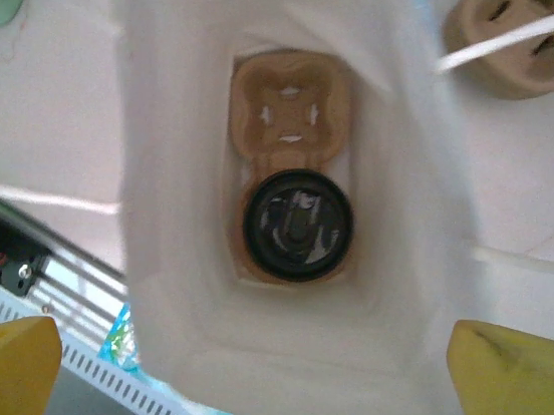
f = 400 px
How much more forward travel do the fingers need to be level with the round black plastic lid @ 297,225? Answer: 18.9 centimeters
Report fingertip-to-tan moulded-pulp cup carrier @ 286,106 range. Answer: 33.4 centimeters
Please say if the round black plastic lid @ 297,225 is on the left or right of the tool. Answer: right
